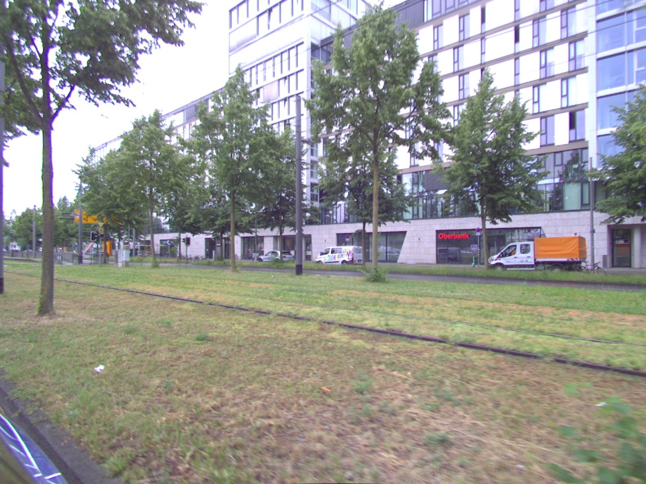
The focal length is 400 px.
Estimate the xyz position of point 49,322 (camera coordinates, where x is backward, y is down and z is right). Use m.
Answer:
(-7.71, 1.46, -5.06)

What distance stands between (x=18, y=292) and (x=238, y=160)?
12.5 meters

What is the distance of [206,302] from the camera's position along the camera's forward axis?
34.4ft

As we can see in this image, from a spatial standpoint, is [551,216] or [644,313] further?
[551,216]

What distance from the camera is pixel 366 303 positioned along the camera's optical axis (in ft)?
32.1

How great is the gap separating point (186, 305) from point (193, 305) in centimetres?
17

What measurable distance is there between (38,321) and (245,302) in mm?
4218

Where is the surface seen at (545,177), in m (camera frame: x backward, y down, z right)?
(-21.98, -3.51, 12.46)

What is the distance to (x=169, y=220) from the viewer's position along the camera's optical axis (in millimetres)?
53509

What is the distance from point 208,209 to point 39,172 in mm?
36001

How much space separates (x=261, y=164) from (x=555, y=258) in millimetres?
18373

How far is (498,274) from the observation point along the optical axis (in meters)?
23.3

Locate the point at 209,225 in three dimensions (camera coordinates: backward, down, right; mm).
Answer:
(-48622, -1925, -13431)

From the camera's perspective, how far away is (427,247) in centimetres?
4221

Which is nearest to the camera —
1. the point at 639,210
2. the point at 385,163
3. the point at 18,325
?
the point at 18,325

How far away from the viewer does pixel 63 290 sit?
14657 millimetres

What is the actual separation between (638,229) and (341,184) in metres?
23.4

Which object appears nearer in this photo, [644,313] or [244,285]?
[644,313]

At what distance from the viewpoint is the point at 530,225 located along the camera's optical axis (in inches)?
1384

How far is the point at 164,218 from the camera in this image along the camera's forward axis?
52944 millimetres

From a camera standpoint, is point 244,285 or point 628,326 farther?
point 244,285

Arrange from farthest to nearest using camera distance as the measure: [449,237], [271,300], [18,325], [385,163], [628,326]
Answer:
[449,237] > [385,163] > [271,300] > [18,325] > [628,326]

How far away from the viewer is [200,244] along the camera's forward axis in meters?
74.1
